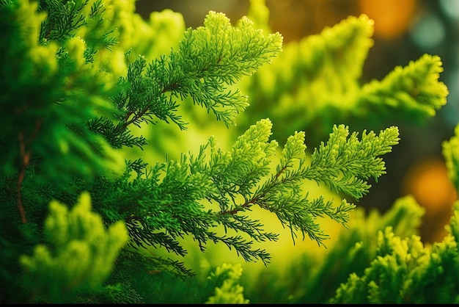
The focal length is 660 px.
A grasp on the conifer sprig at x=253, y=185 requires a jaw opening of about three inches.
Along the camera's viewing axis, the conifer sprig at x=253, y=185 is fourteen inches out.
